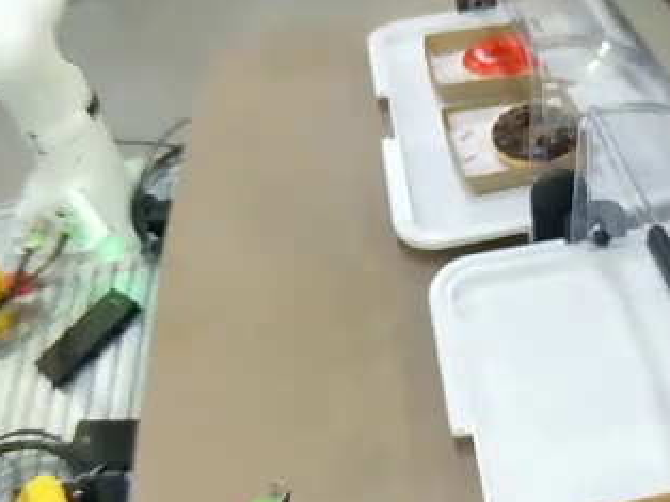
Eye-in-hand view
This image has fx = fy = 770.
Q1. Give me the depth of the surface at (x=293, y=67).
A1. 104.9 centimetres

Q2. Give me the depth of the surface at (x=383, y=417).
A2. 60.3 centimetres

Q3. Give me the depth of the surface at (x=120, y=223).
A3. 108.3 centimetres

Q4. Give me the depth of the surface at (x=167, y=438).
A4. 63.9 centimetres

